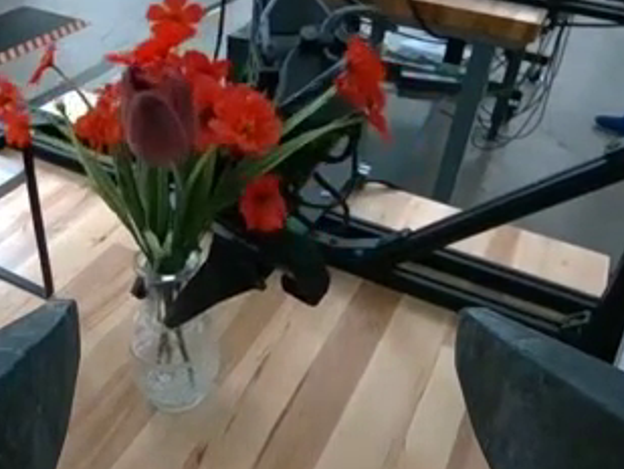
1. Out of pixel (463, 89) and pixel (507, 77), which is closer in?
Pixel (463, 89).
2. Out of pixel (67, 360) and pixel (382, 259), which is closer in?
Pixel (67, 360).
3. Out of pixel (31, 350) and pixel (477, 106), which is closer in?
Pixel (31, 350).
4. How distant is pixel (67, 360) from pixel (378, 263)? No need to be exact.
0.60 m.
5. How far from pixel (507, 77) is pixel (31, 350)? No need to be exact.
2.83 m.
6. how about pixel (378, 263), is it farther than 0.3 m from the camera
Yes.
